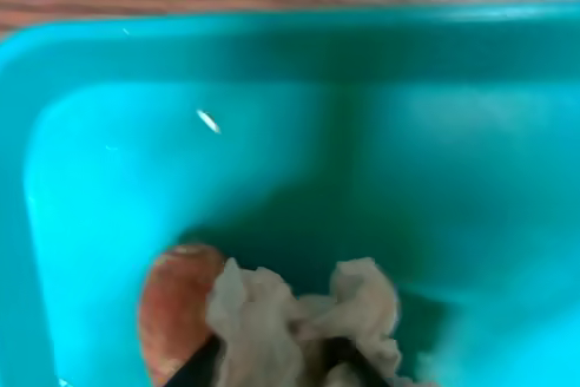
How far does the camera sit from the crumpled white paper wad at (304, 325)?
(A) 87 millimeters (B) 44 millimeters
Answer:
(A)
Estimate how much forward motion is left before the fingertips come level with the orange carrot at (177, 309). [millimetres]
Answer:
8 millimeters.
Is the gripper lined up with the orange carrot at (177, 309) to within 39 millimeters?
(A) No (B) Yes
Answer:
(B)
